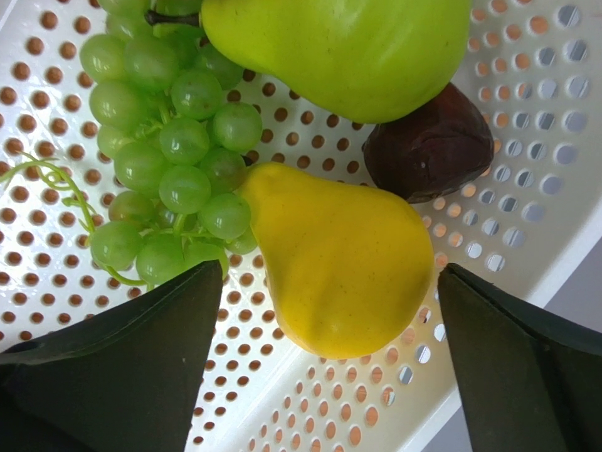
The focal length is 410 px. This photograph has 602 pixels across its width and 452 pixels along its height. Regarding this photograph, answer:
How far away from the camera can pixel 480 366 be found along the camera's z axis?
10.5 centimetres

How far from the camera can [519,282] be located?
137mm

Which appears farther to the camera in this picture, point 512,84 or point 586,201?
point 512,84

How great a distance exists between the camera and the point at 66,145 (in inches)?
7.18

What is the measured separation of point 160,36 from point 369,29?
3.19 inches

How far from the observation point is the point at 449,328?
0.132m

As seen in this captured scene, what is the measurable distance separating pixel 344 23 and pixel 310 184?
0.210ft

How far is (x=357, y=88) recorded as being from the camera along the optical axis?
0.123 m

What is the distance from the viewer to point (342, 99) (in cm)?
12.9

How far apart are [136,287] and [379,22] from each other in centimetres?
16.1

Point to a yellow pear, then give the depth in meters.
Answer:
[342,258], 0.141 meters

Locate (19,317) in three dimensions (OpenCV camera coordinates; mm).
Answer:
(-136, 44, 204)

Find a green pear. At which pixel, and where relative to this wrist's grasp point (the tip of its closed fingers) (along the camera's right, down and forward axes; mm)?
(347, 48), offset (4, -68, -34)

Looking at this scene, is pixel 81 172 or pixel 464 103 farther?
pixel 81 172

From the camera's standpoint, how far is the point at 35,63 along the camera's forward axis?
0.172 m

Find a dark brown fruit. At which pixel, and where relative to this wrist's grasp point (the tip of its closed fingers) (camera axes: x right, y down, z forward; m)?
[427, 146], offset (0.039, -0.047, 0.003)

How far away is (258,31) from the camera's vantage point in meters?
0.128

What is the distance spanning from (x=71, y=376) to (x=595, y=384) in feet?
0.274

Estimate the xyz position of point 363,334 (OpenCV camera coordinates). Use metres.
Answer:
(0.022, 0.038, 0.141)

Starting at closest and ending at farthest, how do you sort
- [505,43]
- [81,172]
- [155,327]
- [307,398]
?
[155,327], [505,43], [81,172], [307,398]
